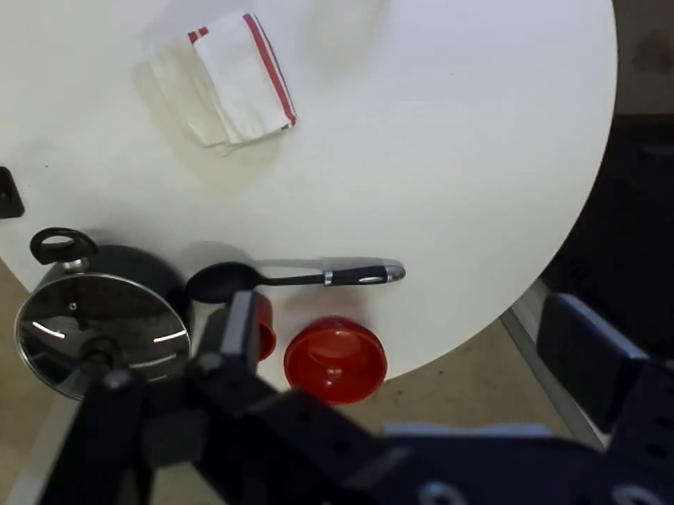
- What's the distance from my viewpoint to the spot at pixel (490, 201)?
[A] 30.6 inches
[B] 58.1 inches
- [A]
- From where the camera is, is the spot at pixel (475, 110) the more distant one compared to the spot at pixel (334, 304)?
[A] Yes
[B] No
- [B]
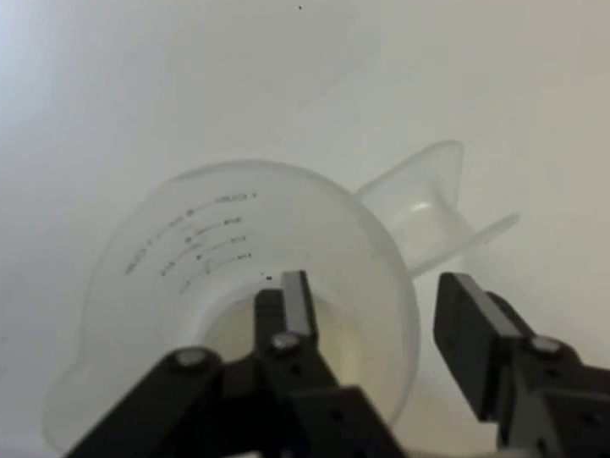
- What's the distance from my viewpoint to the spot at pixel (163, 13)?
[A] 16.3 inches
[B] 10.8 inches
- [B]
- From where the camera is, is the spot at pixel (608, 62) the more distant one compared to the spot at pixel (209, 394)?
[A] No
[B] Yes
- [B]
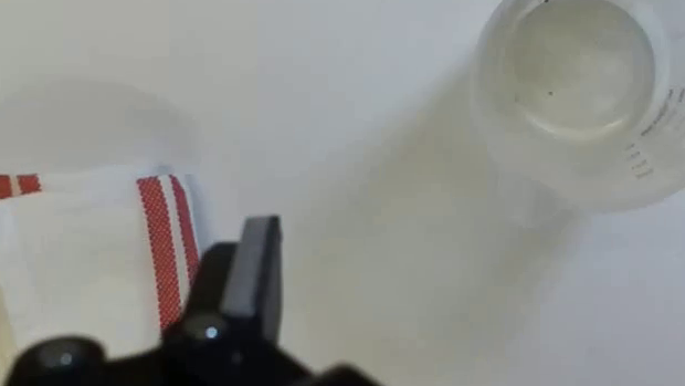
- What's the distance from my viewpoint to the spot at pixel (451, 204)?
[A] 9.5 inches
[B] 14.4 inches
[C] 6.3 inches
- [B]
